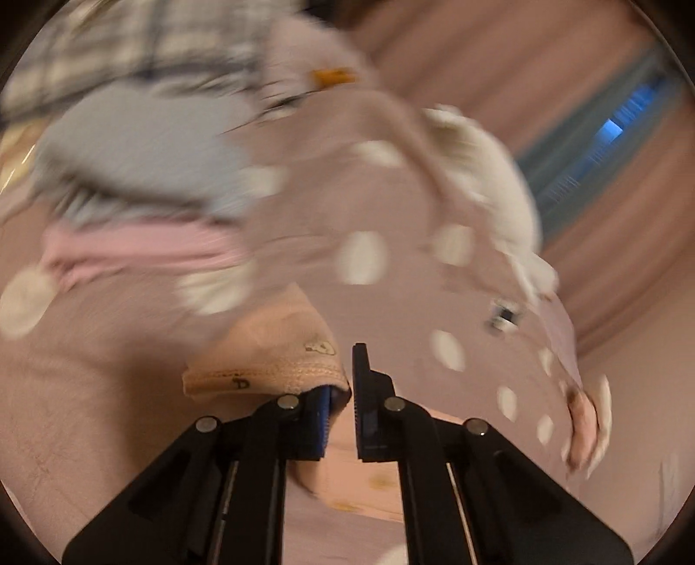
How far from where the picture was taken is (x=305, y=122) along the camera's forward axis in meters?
0.368

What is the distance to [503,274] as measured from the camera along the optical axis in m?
0.490

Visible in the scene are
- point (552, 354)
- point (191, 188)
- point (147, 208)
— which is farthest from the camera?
point (552, 354)

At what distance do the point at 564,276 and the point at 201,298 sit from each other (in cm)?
148.0

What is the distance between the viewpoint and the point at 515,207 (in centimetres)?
51.6

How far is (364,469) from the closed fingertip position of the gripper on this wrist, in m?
0.148

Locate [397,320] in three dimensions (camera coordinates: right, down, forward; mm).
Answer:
(66, 50, 355)

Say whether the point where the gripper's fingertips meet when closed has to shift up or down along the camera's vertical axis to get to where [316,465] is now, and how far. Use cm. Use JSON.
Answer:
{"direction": "down", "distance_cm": 10.9}

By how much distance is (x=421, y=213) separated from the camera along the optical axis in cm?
40.1

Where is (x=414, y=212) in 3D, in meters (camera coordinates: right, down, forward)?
(0.103, -0.109, 0.396)

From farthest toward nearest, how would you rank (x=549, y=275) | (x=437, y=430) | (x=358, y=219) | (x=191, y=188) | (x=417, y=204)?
(x=549, y=275) > (x=417, y=204) > (x=358, y=219) > (x=191, y=188) > (x=437, y=430)

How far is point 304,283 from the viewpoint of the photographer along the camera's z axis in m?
0.288

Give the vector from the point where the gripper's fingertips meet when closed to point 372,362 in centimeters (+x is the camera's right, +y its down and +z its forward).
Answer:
(2.7, 5.4, 15.6)

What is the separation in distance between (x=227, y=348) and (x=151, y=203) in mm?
155

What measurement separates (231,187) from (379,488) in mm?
327

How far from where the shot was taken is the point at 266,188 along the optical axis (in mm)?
333

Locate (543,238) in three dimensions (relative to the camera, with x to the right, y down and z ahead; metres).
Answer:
(0.932, -0.211, 1.010)

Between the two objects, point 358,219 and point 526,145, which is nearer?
point 358,219

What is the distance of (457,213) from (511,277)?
0.227 metres

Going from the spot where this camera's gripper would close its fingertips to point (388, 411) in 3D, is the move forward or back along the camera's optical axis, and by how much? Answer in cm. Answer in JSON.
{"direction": "back", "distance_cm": 5.7}

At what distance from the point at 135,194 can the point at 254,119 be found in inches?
12.81

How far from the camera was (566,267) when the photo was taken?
1.006 m

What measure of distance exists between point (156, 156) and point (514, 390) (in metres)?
0.670

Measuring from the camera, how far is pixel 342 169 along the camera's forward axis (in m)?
0.350

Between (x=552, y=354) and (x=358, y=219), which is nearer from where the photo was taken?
(x=358, y=219)

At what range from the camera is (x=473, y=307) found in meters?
0.460

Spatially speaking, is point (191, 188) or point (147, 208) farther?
point (191, 188)
